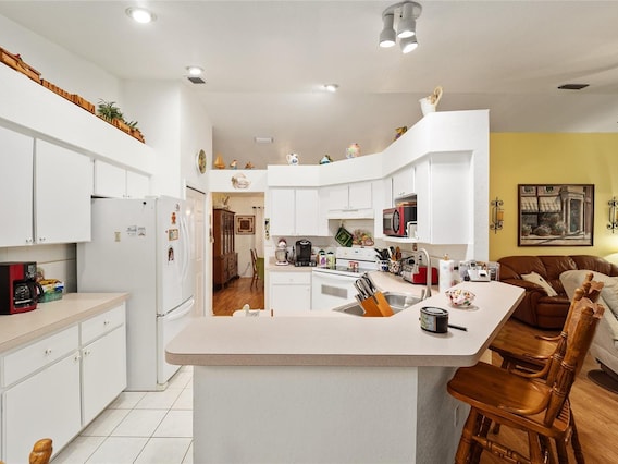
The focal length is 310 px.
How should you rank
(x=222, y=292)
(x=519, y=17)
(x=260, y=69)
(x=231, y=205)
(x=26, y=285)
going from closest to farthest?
(x=26, y=285) < (x=519, y=17) < (x=260, y=69) < (x=222, y=292) < (x=231, y=205)

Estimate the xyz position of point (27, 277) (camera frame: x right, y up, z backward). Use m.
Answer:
(-1.85, -0.30, -1.94)

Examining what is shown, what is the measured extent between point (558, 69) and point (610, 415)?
321cm

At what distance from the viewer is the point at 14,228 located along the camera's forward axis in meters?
1.80

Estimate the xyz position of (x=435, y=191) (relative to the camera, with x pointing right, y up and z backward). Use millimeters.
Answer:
(1127, 365, -2830)

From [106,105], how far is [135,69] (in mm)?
539

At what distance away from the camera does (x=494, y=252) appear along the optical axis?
517 centimetres

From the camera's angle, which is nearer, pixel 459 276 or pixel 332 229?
pixel 459 276

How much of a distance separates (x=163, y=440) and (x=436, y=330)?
6.42 ft

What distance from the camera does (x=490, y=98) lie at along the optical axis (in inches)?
180

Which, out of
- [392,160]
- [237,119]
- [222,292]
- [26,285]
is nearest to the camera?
[26,285]

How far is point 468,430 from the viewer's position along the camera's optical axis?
4.20 feet

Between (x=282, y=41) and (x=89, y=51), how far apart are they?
1827 mm

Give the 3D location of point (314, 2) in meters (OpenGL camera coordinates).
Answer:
(0.04, 1.63, -2.20)

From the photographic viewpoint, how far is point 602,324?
2.78 metres

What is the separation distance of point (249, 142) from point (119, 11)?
3240mm

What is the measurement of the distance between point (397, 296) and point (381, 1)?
2.32 m

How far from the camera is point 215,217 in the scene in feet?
23.1

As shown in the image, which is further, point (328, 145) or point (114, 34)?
point (328, 145)

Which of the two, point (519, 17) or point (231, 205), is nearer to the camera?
point (519, 17)

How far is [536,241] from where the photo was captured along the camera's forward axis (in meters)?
5.18

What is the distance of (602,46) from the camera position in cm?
293

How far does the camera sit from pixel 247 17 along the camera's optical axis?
2339 mm
